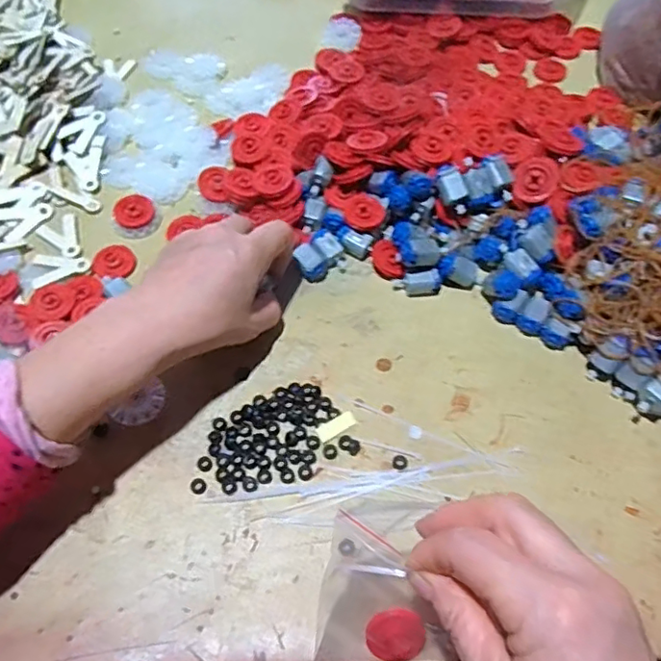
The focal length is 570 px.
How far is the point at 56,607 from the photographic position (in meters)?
0.320

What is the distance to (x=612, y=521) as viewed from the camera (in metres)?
0.360

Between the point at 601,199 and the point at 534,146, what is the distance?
71 millimetres

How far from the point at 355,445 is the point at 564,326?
0.579 feet

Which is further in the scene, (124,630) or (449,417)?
(449,417)

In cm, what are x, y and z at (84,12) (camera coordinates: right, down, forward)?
(-25.8, -33.2, 61.2)

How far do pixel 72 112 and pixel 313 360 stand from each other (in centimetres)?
31.8

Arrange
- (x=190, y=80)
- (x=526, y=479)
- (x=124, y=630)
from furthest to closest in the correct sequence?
(x=190, y=80), (x=526, y=479), (x=124, y=630)

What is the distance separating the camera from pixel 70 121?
505 mm

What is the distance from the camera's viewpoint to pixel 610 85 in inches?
22.72

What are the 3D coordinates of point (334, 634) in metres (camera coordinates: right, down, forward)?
(0.002, 0.174, 0.317)

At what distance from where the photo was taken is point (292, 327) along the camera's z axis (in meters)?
0.429

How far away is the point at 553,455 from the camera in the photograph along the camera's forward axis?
0.381 metres

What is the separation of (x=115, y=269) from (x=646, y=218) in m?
0.390

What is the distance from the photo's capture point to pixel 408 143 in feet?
1.502

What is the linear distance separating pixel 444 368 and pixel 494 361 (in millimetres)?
37

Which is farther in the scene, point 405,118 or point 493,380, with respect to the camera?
point 405,118

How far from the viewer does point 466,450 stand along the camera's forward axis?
38.4 cm

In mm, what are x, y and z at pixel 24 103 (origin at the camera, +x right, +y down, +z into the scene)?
(-269, -198, 506)

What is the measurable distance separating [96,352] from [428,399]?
0.222 m

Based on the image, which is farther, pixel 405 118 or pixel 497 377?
pixel 405 118

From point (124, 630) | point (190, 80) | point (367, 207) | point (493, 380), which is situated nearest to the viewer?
point (124, 630)

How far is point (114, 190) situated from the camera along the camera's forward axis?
48.8 centimetres
